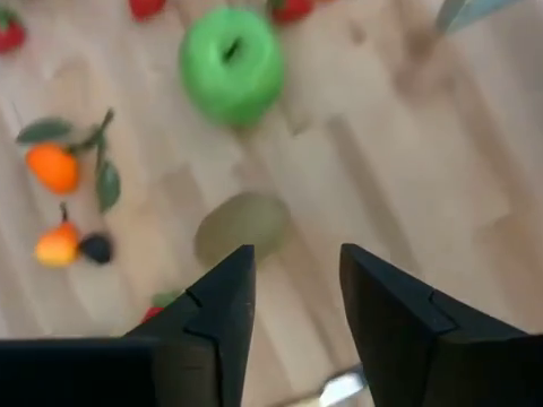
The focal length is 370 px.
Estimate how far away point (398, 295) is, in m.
0.072
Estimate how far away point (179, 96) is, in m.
0.309
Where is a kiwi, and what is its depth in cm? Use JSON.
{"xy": [242, 226], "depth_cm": 25.5}
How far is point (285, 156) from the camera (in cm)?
29.8
